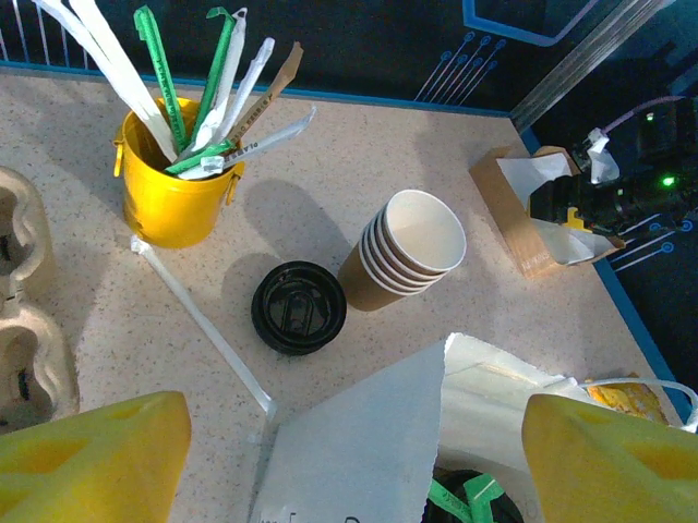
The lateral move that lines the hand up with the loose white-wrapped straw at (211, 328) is 139mm left.
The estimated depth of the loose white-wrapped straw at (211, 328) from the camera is 408mm.
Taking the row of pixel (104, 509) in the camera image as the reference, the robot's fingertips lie above it.
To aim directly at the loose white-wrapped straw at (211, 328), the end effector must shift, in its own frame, down.
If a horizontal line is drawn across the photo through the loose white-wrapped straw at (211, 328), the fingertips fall below it.
